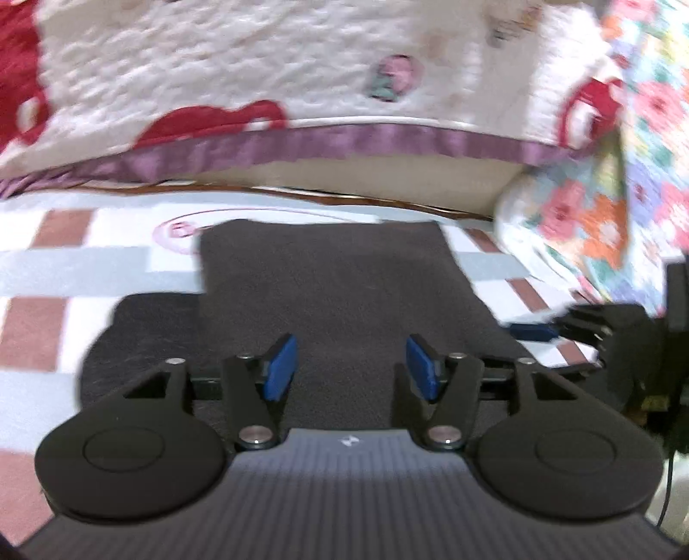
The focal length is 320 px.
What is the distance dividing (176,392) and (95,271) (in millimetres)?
192

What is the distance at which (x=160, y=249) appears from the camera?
0.231m

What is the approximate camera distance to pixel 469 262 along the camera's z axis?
374 millimetres

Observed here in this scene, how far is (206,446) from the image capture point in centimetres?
5.4

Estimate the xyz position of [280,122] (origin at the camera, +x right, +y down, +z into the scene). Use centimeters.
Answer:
(-7.8, -16.9, 33.9)

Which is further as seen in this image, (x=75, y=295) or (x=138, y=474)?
(x=75, y=295)

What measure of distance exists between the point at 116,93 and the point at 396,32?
32.1cm

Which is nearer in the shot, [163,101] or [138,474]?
[138,474]

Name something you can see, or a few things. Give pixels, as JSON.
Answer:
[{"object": "floral quilt", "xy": [603, 216]}, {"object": "checked sheet", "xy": [65, 267]}, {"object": "dark grey knit garment", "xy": [336, 293]}]

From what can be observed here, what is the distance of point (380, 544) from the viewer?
3.5cm

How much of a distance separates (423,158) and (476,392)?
41.1 cm

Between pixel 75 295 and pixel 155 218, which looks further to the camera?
pixel 155 218

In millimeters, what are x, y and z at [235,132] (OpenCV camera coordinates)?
(-129, -157, 331)

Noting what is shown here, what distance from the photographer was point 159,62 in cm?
24.5

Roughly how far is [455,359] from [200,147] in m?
0.349

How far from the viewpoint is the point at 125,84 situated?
0.804ft

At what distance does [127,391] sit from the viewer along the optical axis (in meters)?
0.069

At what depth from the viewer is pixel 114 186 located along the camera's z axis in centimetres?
25.4
